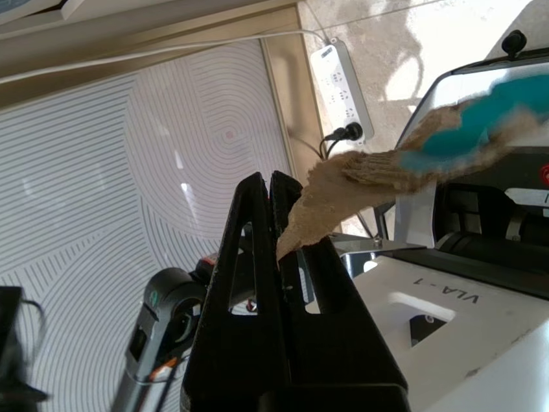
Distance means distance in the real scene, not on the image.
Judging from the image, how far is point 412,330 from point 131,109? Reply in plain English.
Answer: approx 67.2 cm
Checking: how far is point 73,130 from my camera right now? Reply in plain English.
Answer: Somewhere near 77.1 cm.
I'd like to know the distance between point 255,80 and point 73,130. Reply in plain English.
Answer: Just about 44.9 cm.
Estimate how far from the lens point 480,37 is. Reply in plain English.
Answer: The depth is 72.4 cm.
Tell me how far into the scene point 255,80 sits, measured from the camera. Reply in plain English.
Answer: It's about 102.0 cm away.
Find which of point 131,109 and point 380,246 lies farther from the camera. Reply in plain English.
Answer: Point 131,109 sits farther back.
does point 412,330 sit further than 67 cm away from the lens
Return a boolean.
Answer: false
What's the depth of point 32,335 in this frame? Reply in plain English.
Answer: Depth: 79.2 cm.
